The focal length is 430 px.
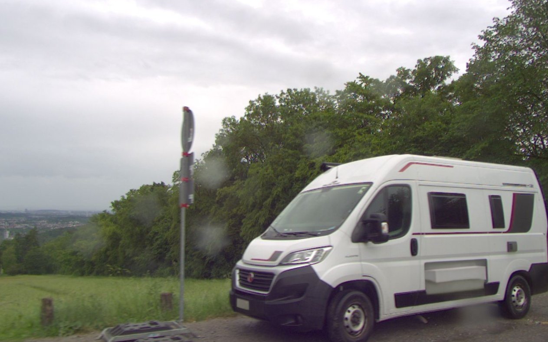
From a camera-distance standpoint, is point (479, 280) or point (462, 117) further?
point (462, 117)

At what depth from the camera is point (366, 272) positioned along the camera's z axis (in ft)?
17.2

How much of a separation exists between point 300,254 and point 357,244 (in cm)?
72

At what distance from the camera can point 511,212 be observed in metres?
7.03

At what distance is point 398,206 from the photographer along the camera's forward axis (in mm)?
6053

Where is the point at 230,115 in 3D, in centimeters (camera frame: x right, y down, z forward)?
(-564, -668, 5461)

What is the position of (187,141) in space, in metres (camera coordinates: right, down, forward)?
(-1.22, -0.39, 5.98)

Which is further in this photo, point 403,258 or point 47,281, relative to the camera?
point 47,281

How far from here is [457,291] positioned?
6.09 metres

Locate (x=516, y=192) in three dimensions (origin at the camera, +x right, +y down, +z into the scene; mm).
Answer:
(4022, 358, 7245)

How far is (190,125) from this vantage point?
580 cm

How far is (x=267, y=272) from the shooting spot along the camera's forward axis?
16.9 ft

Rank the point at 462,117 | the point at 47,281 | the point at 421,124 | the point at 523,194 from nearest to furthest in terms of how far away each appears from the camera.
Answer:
1. the point at 523,194
2. the point at 462,117
3. the point at 421,124
4. the point at 47,281

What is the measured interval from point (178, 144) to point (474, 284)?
4680 mm

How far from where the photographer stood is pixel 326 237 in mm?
5098

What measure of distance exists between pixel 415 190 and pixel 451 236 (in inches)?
35.9

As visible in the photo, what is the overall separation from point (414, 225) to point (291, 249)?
5.75ft

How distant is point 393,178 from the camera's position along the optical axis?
5763mm

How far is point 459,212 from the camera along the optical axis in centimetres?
642

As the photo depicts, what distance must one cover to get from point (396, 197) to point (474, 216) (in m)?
1.33

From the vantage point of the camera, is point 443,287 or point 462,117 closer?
point 443,287

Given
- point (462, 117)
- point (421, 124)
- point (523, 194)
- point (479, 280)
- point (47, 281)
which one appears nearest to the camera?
point (479, 280)

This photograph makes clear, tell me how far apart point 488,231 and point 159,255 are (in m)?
77.1
